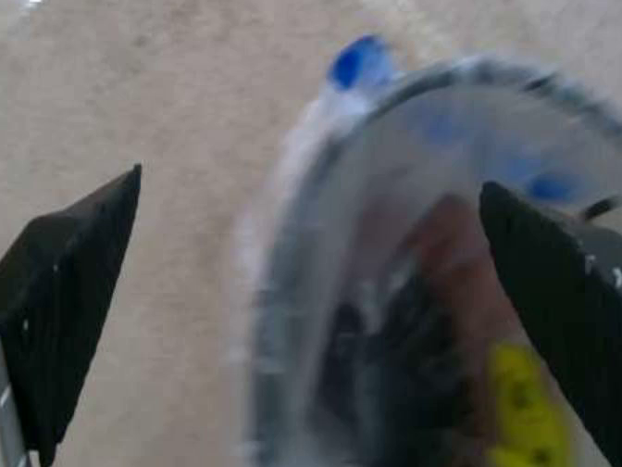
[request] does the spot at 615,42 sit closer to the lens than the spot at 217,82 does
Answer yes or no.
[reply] No
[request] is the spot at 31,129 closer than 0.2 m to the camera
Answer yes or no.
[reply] No
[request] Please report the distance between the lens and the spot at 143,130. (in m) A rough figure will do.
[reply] Its depth is about 0.46 m.
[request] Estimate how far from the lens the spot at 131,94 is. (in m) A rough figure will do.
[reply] About 0.47 m.
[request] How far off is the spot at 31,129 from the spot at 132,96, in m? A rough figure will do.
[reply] The distance is about 0.11 m.
